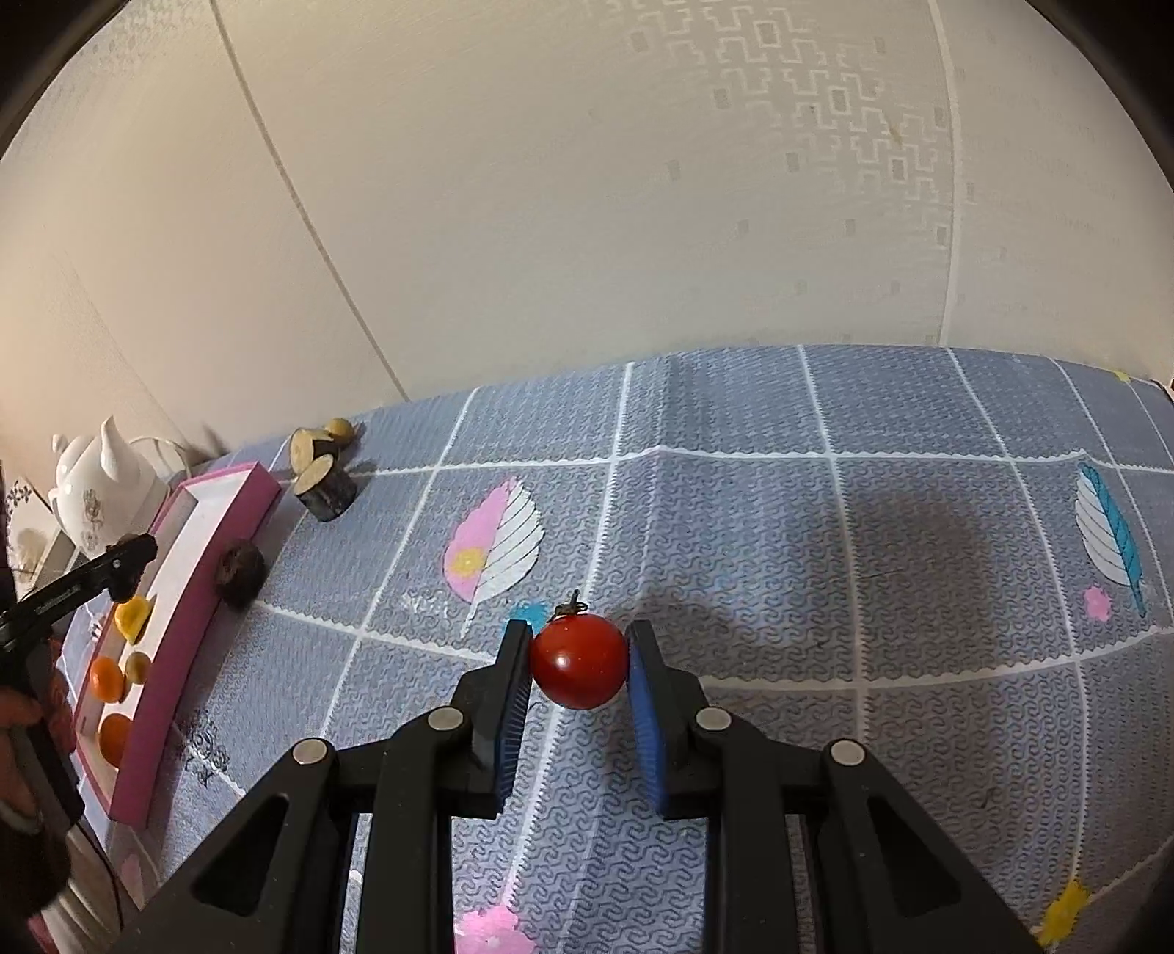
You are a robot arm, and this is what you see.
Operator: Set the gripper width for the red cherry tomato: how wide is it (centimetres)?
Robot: 2.6 cm
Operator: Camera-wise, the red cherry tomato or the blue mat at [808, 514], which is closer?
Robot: the red cherry tomato
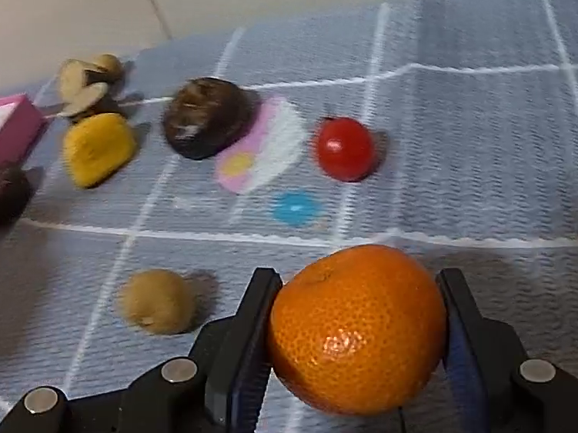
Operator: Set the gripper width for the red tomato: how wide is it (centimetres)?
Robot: 2.4 cm
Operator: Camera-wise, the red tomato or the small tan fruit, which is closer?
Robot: the small tan fruit
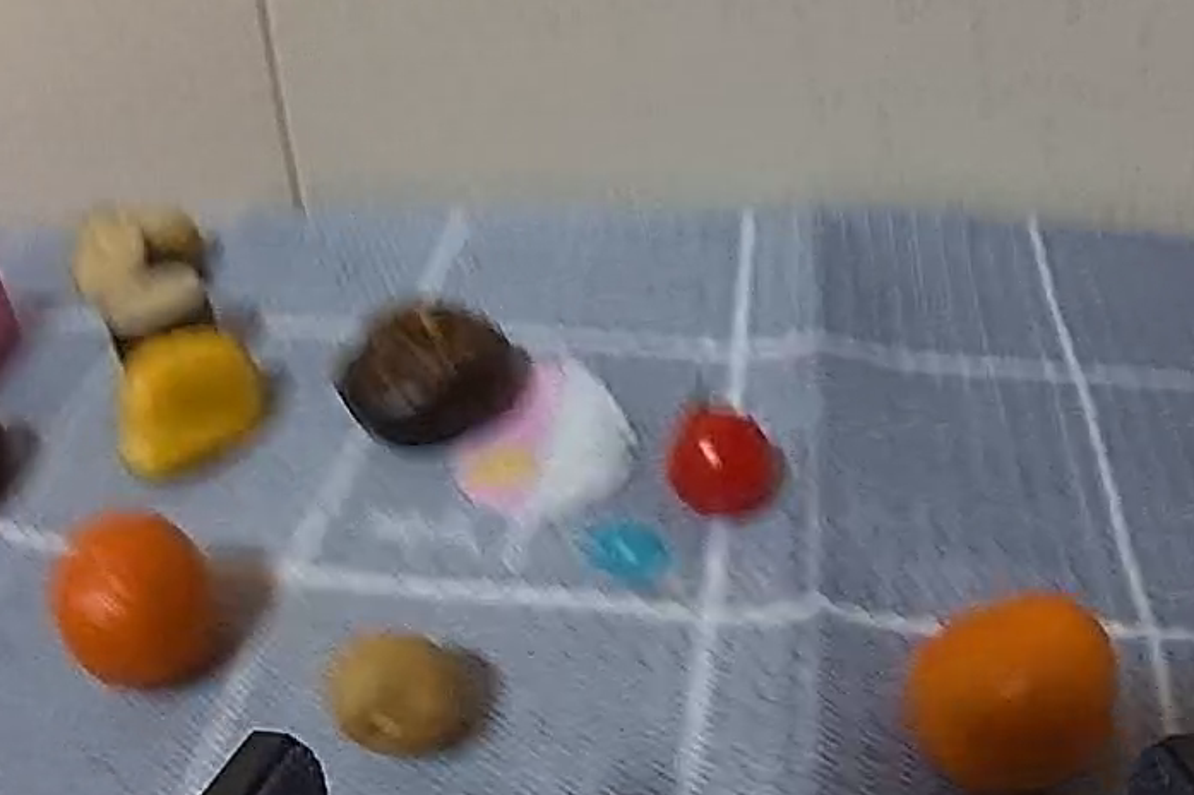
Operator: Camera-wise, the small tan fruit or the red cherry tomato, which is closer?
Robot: the small tan fruit
